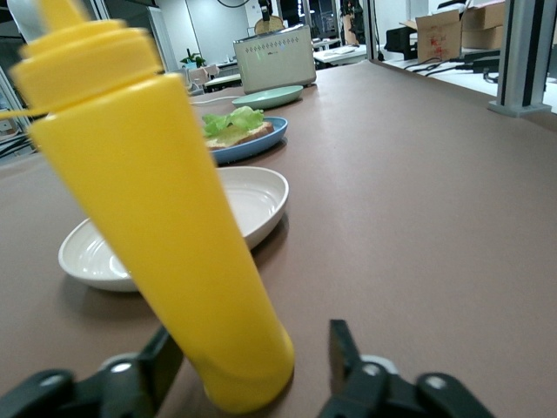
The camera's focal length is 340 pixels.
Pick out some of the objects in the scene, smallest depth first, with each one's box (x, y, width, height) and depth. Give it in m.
white plate: [58, 166, 231, 126], 0.322 m
blue plate: [211, 117, 77, 47], 0.473 m
bread slice: [205, 121, 69, 30], 0.531 m
green lettuce: [202, 106, 62, 32], 0.539 m
green plate: [232, 85, 71, 25], 0.850 m
white toaster: [233, 25, 83, 69], 1.056 m
cardboard box: [403, 10, 58, 52], 1.070 m
cardboard box: [462, 26, 42, 24], 1.106 m

